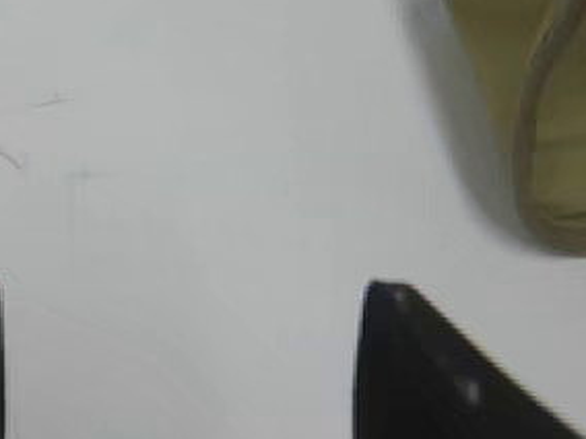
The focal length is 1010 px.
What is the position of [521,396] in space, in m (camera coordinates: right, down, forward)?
(0.020, 0.015, 0.096)

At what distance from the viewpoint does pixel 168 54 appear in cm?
45.3

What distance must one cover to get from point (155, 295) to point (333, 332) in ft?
0.219

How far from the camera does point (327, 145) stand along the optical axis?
427 mm

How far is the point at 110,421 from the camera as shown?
0.359 metres

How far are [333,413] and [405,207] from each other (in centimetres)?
9.0

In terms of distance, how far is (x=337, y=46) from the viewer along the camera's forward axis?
18.01 inches

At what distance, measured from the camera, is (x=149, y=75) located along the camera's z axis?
44.6 centimetres

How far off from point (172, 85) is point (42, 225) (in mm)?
89

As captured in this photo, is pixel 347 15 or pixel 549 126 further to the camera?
pixel 347 15

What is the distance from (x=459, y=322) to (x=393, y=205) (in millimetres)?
53

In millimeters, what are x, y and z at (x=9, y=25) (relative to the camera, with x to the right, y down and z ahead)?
(-133, -91, 461)

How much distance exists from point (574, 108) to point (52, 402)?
0.692 feet

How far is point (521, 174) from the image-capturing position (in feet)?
1.263

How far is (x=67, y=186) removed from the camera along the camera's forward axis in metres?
0.412

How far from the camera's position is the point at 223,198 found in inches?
16.20

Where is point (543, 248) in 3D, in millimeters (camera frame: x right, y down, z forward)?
(93, 10, 404)

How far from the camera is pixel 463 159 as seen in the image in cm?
42.5

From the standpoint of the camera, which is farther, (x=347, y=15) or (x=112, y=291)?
(x=347, y=15)

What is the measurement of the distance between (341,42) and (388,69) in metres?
0.025
